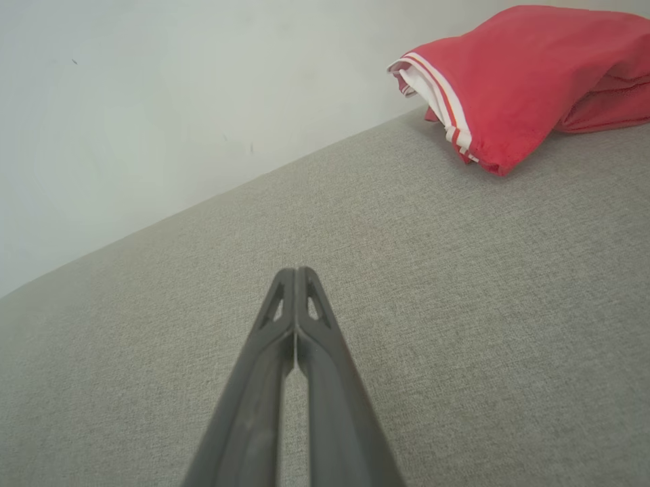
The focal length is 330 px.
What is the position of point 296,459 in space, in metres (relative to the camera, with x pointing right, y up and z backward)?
(-0.013, -0.104, -0.151)

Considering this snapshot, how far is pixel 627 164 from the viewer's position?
217 millimetres

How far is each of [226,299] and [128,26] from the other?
0.503 m

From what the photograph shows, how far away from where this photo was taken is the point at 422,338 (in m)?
0.176

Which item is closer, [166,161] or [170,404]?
[170,404]

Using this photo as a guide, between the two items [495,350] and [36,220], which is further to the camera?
[36,220]

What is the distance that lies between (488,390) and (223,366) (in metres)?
0.152

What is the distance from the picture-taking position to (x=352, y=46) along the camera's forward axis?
546mm

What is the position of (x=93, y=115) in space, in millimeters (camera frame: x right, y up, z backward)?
(-401, 223, -565)

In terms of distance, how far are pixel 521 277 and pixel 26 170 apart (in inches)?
31.90

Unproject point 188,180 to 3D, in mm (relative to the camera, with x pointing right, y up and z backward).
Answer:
(-264, 122, -639)

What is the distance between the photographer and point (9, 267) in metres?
0.707

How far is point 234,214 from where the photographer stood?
37.5 centimetres

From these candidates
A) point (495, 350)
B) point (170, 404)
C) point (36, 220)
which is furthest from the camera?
point (36, 220)

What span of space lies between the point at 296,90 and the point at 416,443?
1.838ft

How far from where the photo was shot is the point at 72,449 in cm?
20.0

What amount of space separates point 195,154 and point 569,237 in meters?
0.589

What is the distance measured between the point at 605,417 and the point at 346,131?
0.560 meters

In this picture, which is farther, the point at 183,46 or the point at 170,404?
the point at 183,46

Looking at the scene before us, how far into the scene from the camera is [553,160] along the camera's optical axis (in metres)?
0.243

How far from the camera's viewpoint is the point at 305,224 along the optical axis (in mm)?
295

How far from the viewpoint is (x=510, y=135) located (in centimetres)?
23.2

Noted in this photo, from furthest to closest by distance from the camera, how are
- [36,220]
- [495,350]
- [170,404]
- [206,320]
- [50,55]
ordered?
[36,220], [50,55], [206,320], [170,404], [495,350]
